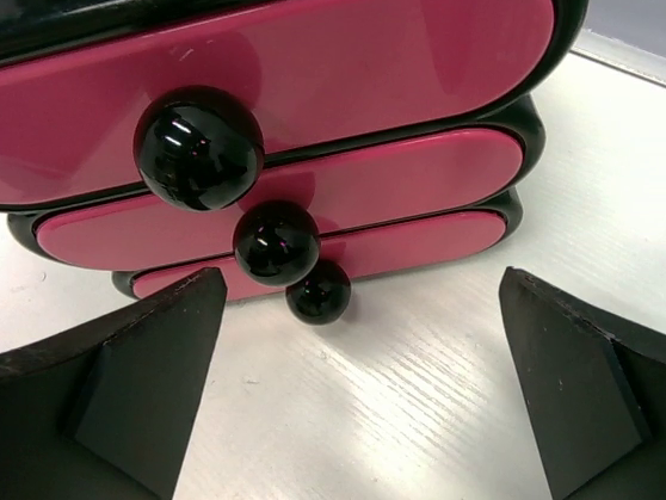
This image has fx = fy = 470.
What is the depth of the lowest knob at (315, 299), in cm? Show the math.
True size ≈ 2.7 cm
Endpoints: (297, 316), (345, 274)
Size in pixels = √((345 − 297)² + (316 − 274)²) = 64 px
Depth = focal length × true size / size in pixels = 470 × 2.7 / 64 = 19.8 cm
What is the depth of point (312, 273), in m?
0.20
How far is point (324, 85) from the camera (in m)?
0.12
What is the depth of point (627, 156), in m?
0.26
